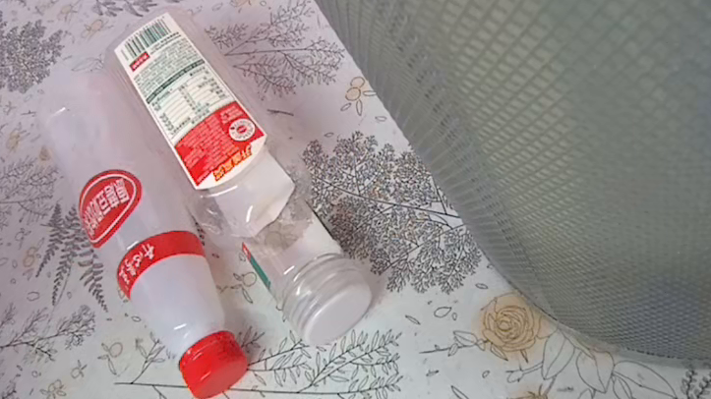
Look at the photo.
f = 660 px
In the picture, is moving to the bottle at (132, 208) from the centre a move towards or away from the right edge?
away from
If a spotlight crossed the photo starting at the right edge, would it light the bottle at (132, 208) before or after lighting the centre?
after
